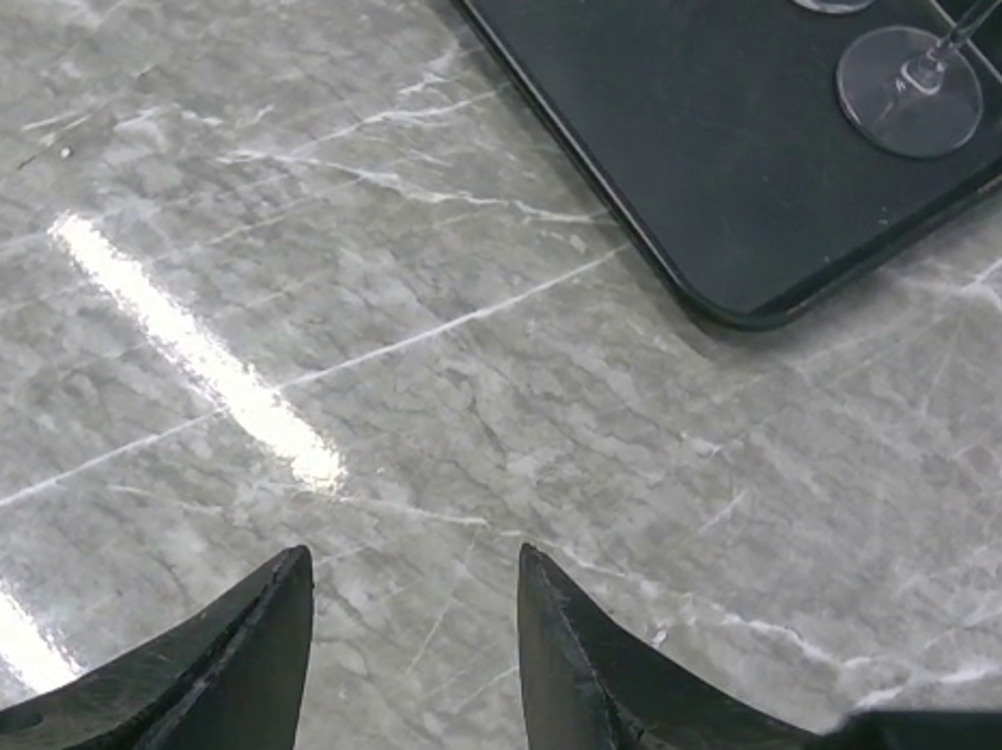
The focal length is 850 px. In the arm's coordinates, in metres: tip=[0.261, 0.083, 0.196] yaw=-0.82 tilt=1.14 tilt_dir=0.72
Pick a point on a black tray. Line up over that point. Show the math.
Black tray: pixel (686, 91)
Spot straight below the gripper: (399, 640)
Error right in the image ≈ 0.131 m
Error up in the image ≈ 0.258 m
Image right, in the arm's axes = (cos(yaw), sin(yaw)) = (cos(-0.82), sin(-0.82)) = (0.682, -0.731)
Image up, in the arm's axes = (-sin(yaw), cos(yaw)) = (0.731, 0.682)
Move = error right · image right + error up · image up = 0.131 · (0.682, -0.731) + 0.258 · (0.731, 0.682) = (0.278, 0.080) m
New position = tip + move = (0.261, 0.083) + (0.278, 0.080) = (0.539, 0.163) m
Length of the move = √(0.278² + 0.080²) = 0.289 m
Lined up before moving (within 0.02 m)? 0.289 ≥ 0.02, so no
